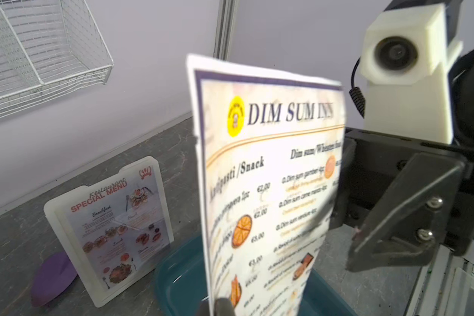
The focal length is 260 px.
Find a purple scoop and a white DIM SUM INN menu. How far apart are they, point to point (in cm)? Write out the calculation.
Purple scoop: at (55, 276), depth ≈ 46.9 cm
White DIM SUM INN menu: at (267, 115), depth ≈ 9.5 cm
Gap in the image plane ≈ 36.5 cm
Depth gap = 46.9 − 9.5 = 37.4 cm
Total distance = √(gap in the image plane² + depth gap²) = √(36.5² + 37.4²) = 52.3 cm
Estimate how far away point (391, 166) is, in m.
0.16
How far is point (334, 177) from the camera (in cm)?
14.7
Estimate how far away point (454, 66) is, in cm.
16.8
